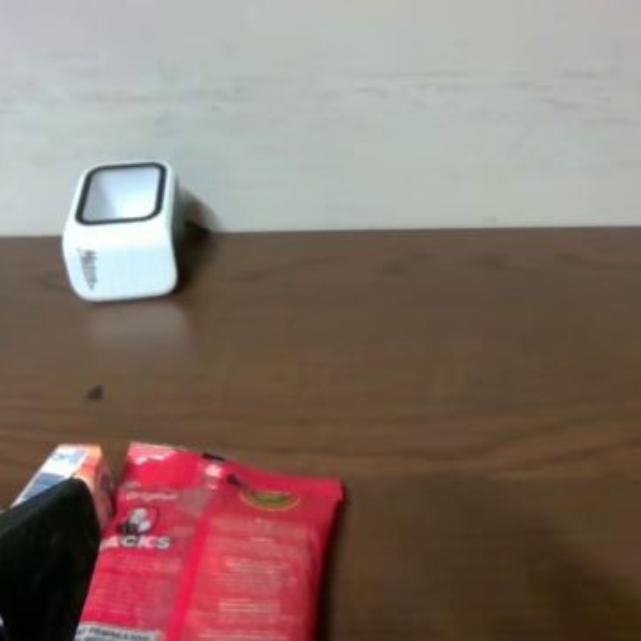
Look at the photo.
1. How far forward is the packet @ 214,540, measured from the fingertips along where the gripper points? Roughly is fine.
0.11 metres
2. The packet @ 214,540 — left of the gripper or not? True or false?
true
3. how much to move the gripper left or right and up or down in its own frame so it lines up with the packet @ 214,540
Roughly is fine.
left 0.07 metres / down 0.11 metres
